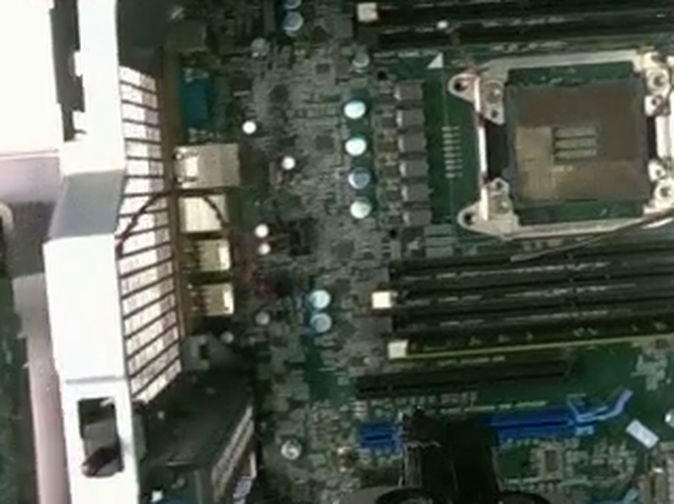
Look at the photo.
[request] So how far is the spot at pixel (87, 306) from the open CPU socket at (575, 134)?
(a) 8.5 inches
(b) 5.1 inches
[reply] a
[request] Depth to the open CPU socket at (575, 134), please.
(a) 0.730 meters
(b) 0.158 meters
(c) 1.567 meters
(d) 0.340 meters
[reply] d
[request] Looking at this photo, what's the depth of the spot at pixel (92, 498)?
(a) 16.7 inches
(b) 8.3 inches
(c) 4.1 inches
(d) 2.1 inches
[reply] b
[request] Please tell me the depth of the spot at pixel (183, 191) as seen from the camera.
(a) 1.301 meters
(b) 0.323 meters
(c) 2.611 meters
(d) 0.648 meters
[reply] b
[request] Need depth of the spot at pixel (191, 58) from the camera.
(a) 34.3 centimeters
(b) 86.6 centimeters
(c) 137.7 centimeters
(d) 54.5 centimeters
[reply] a
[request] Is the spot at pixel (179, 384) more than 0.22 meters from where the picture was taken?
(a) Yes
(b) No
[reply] a
